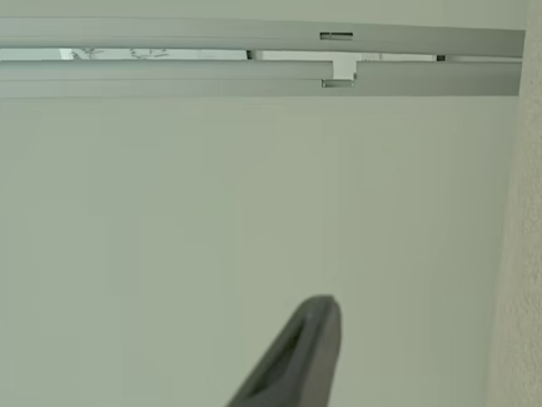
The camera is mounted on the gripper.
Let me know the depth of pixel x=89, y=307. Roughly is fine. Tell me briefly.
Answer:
From the lens, pixel x=89, y=307 is about 0.89 metres away.
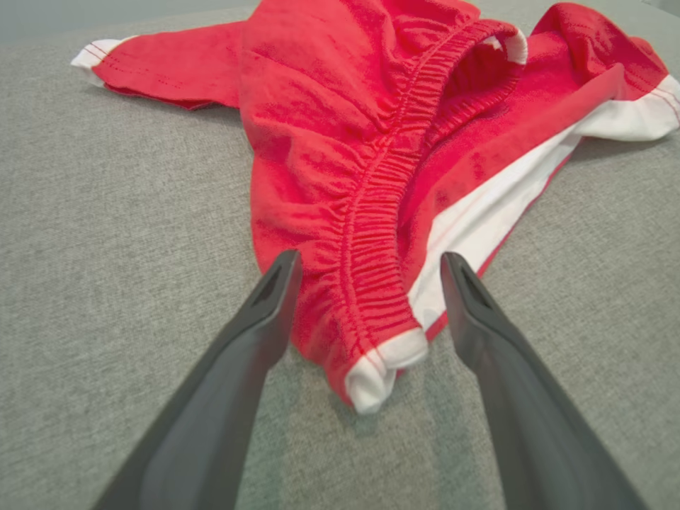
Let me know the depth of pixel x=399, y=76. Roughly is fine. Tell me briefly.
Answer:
From the lens, pixel x=399, y=76 is about 0.15 metres away.
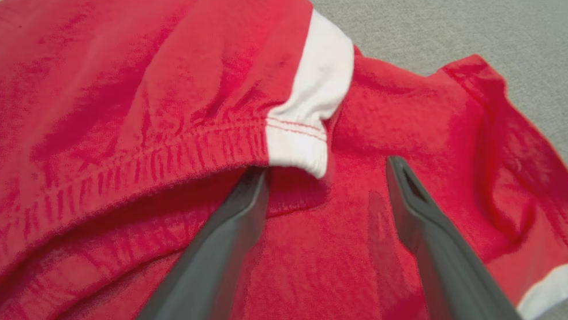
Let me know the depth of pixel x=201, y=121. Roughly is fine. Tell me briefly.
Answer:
From the lens, pixel x=201, y=121 is about 0.09 metres away.
